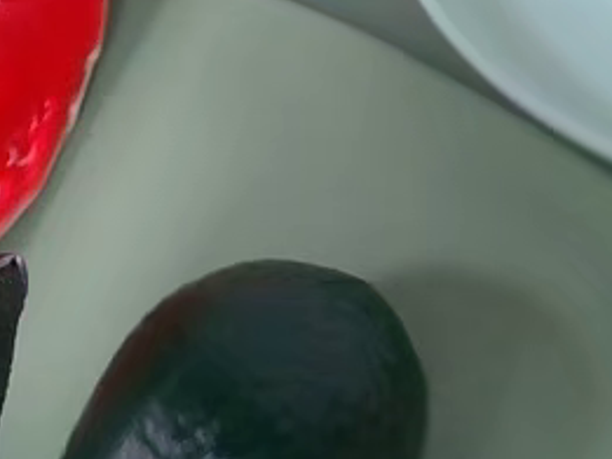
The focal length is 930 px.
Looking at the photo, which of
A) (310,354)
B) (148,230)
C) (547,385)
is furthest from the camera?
(148,230)

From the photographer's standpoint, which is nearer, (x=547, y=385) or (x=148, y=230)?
(x=547, y=385)

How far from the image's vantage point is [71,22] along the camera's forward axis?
21.6cm

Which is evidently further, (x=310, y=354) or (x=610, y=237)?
(x=610, y=237)

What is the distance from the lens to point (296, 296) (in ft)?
0.466

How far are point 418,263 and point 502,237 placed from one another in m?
0.017

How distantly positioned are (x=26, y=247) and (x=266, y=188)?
0.062m

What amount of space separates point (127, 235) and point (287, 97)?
0.049m

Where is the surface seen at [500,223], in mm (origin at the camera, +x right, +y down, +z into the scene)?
(38, -1, 184)

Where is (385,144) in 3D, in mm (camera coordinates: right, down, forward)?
(17, -18, 198)

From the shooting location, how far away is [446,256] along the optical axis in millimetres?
186

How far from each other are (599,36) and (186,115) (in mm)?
93

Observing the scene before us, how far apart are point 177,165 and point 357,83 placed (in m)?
0.046

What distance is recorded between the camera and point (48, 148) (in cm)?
21.9

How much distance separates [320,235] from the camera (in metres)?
0.197

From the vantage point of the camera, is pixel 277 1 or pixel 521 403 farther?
pixel 277 1

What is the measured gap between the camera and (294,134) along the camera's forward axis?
20.7cm

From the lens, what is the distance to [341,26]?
0.694 ft

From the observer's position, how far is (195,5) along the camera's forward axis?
0.228 metres

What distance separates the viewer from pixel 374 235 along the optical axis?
0.632 ft

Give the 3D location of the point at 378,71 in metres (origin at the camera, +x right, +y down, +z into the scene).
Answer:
(0.016, -0.035, 0.205)

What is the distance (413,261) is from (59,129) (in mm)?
92

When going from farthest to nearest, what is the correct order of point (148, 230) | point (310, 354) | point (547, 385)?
1. point (148, 230)
2. point (547, 385)
3. point (310, 354)
